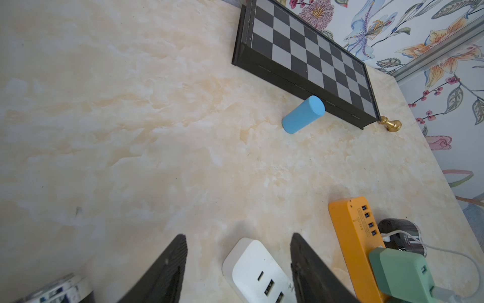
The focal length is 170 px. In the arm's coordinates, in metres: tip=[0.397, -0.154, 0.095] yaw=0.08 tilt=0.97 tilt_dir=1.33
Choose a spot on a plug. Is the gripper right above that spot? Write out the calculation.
Plug: at (254, 275)
Where the gripper would land: (202, 238)
Error right in the picture ≈ 0.044 m
Error up in the picture ≈ -0.028 m
Picture right, in the arm's axes = (cos(yaw), sin(yaw)) = (cos(0.08), sin(0.08)) = (0.997, 0.080)
Picture up, in the arm's axes = (-sin(yaw), cos(yaw)) = (-0.080, 0.997)
Move = error right * picture right + error up * picture up = 0.044 * (0.997, 0.080) + (-0.028) * (-0.080, 0.997) = (0.046, -0.024) m
Goal = tip + move = (0.397, -0.154) + (0.046, -0.024) = (0.443, -0.178) m
Distance to move = sqrt(0.046^2 + (-0.024)^2) = 0.052 m
Lined up (within 0.02 m)? 0.052 >= 0.02, so no
